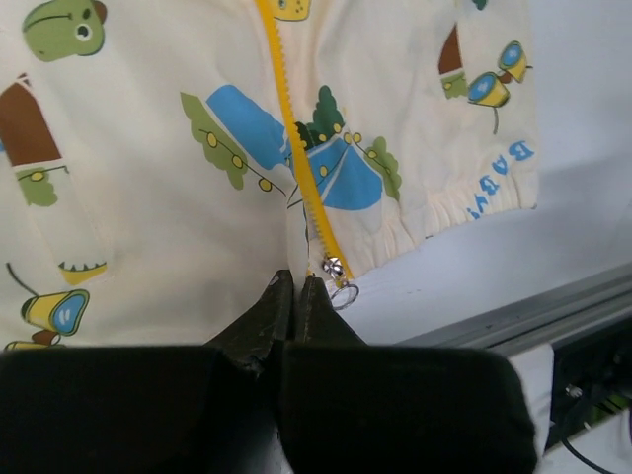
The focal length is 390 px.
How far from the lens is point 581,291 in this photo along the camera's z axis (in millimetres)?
363

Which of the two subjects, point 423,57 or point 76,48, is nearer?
point 76,48

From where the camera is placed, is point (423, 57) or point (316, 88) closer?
point (316, 88)

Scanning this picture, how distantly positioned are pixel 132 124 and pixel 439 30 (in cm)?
17.2

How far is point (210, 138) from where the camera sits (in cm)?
17.7

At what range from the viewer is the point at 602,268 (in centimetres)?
36.1

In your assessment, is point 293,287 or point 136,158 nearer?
point 293,287

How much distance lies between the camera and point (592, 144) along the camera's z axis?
32.1cm

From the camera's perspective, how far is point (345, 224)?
0.213m

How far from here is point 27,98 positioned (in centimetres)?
14.8

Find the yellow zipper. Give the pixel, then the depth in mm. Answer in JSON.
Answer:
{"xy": [296, 148], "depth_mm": 194}

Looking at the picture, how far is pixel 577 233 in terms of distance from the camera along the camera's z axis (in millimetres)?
332

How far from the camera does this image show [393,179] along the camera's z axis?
0.222 metres

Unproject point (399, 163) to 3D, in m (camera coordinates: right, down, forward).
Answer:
(0.048, -0.044, 0.222)

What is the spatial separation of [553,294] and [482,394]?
366mm

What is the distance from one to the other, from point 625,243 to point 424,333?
0.250 metres

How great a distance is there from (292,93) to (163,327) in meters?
0.128

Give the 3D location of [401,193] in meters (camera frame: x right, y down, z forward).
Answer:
(0.050, -0.028, 0.226)
